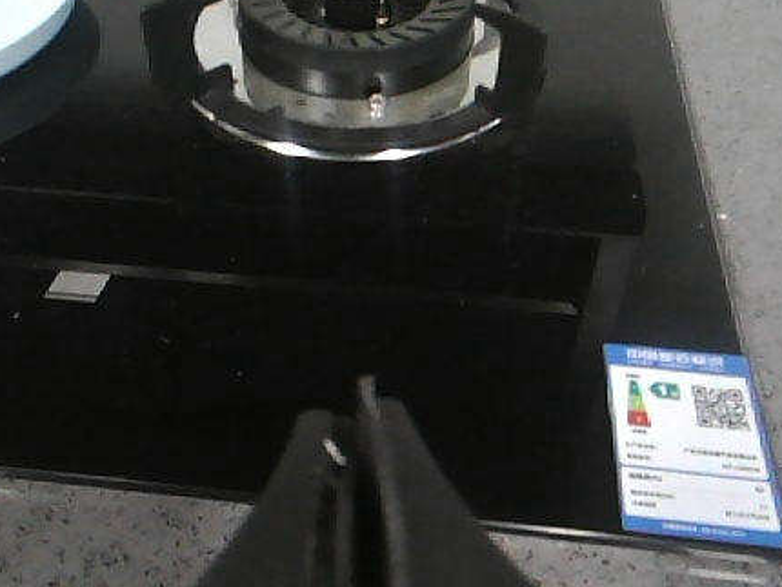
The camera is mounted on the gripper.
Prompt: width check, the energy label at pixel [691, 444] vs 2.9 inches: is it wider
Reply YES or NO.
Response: NO.

